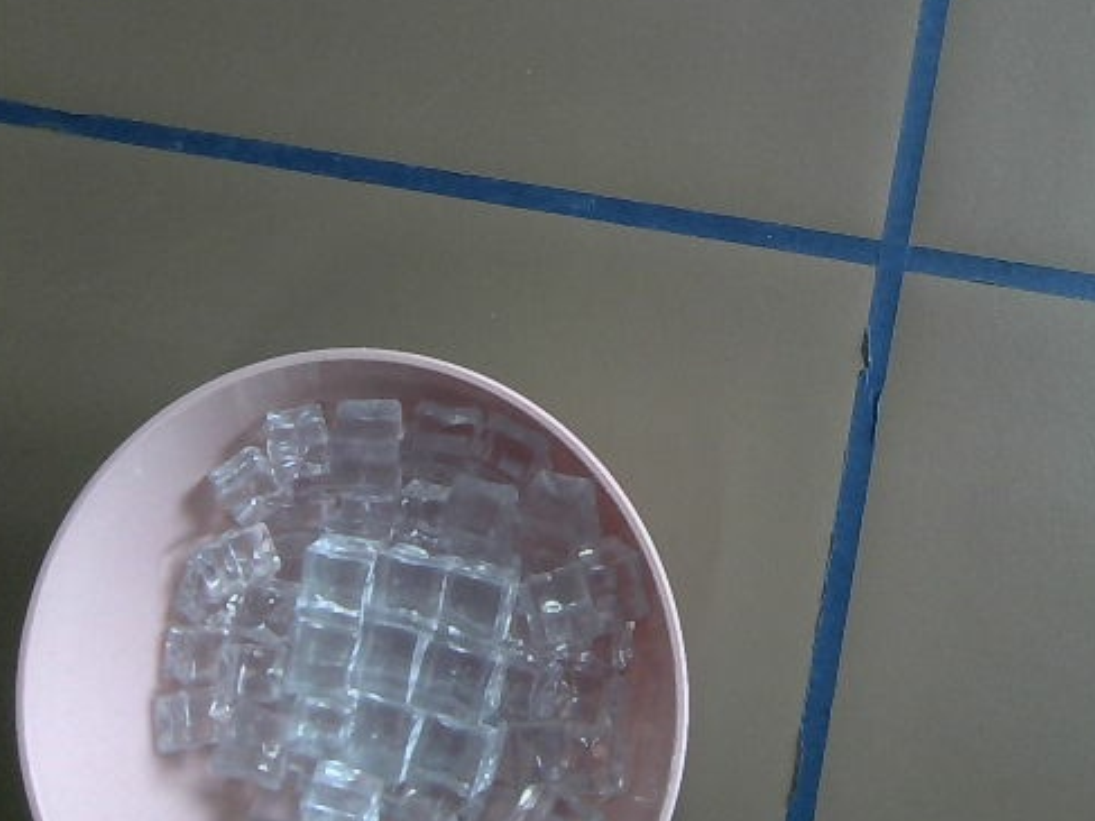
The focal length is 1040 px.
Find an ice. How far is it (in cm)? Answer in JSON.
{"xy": [182, 714], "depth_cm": 35.2}
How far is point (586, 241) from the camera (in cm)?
40.6
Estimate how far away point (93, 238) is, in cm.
42.1
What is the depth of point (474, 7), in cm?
41.6
